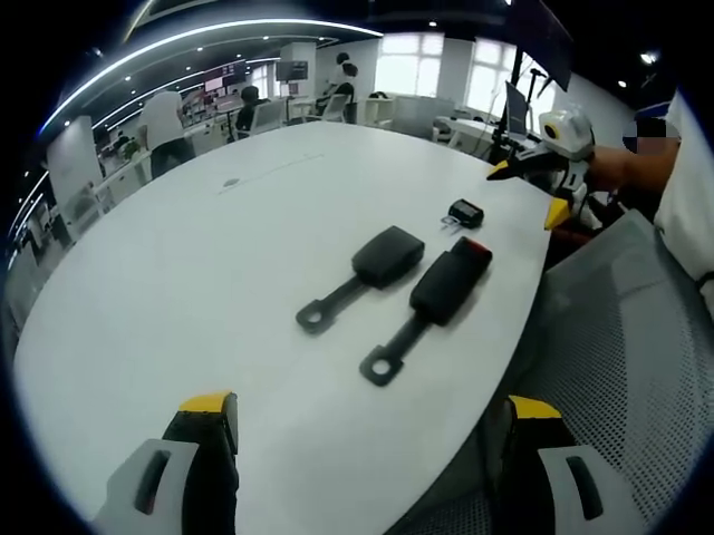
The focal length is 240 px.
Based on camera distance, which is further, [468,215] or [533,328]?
[468,215]

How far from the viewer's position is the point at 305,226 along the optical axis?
31.0 centimetres

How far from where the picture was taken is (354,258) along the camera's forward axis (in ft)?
0.82

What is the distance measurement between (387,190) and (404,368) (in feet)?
1.05

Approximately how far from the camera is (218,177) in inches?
17.06

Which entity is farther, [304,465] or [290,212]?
[290,212]

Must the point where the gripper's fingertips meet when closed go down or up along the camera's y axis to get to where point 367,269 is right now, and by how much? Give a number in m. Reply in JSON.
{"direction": "up", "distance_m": 0.072}

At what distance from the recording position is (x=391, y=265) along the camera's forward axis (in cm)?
24.5

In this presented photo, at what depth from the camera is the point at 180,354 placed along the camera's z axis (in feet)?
0.55

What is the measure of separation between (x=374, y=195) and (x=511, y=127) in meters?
0.95

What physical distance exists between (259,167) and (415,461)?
586mm

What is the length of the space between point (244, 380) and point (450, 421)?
0.17 metres

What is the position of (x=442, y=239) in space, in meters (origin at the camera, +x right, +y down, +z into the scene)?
(0.106, -0.060, 0.314)

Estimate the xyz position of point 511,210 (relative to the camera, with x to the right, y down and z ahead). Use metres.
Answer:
(0.305, -0.152, 0.413)

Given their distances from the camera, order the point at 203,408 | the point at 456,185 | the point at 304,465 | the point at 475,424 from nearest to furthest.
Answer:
1. the point at 203,408
2. the point at 304,465
3. the point at 475,424
4. the point at 456,185

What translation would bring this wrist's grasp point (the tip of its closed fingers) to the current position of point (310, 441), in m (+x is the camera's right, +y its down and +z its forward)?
(-0.043, 0.056, 0.024)

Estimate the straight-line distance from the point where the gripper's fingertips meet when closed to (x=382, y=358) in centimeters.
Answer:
7.7

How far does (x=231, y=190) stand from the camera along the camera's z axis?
387 millimetres

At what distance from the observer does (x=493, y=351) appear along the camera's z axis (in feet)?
0.66

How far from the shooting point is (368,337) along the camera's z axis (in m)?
0.21

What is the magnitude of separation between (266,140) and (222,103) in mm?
3104

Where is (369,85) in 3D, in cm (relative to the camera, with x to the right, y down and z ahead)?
(6.8, -337.9, 301.9)

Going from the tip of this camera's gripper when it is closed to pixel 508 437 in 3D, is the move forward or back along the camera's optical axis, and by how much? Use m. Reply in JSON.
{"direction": "back", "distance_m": 0.051}

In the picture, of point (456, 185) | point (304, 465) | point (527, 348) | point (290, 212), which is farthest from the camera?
point (456, 185)

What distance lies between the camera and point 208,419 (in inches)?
2.55

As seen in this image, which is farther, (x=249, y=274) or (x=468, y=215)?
(x=468, y=215)

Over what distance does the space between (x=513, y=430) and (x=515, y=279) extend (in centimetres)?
26.3
